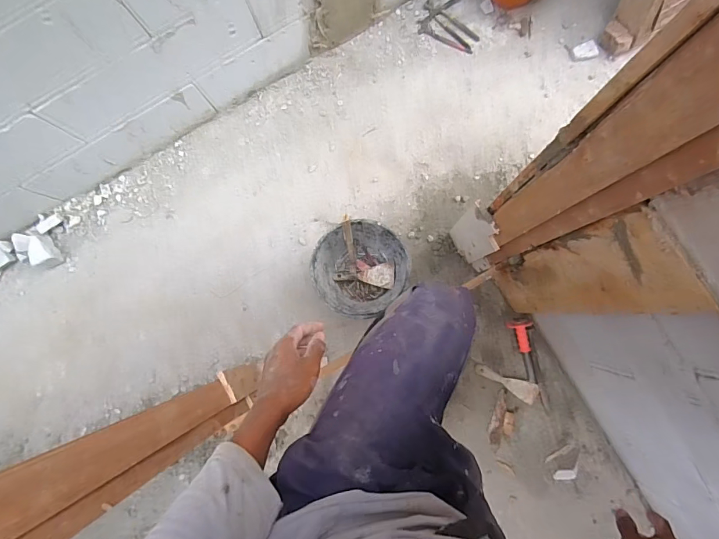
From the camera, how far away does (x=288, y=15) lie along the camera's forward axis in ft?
3.88

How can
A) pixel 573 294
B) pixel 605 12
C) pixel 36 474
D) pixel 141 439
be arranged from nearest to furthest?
1. pixel 36 474
2. pixel 141 439
3. pixel 573 294
4. pixel 605 12

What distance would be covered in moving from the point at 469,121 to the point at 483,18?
36.9cm

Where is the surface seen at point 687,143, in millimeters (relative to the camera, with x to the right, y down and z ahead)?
(312, -120, 388)

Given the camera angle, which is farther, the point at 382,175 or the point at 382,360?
the point at 382,175

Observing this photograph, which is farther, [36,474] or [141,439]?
[141,439]

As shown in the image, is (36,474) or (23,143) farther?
(23,143)

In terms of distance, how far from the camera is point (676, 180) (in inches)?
16.85

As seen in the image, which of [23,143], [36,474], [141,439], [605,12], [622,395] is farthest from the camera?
[605,12]

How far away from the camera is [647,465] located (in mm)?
1059

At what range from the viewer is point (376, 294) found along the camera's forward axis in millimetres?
1314

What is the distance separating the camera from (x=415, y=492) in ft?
1.54

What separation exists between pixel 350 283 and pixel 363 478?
0.93m

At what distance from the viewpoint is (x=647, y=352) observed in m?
0.76

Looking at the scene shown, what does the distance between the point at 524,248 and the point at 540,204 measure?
0.20 meters

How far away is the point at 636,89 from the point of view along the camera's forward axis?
1.311 feet

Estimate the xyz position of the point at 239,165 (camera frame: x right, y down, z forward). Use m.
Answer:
(-0.410, -0.357, 1.399)

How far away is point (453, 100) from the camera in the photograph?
137.0cm

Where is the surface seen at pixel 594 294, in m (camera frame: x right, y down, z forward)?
(0.445, 0.047, 0.772)

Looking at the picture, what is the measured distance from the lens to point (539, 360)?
1332mm

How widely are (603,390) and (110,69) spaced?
4.976ft

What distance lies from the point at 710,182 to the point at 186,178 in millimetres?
1394

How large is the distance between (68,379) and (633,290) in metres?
1.64
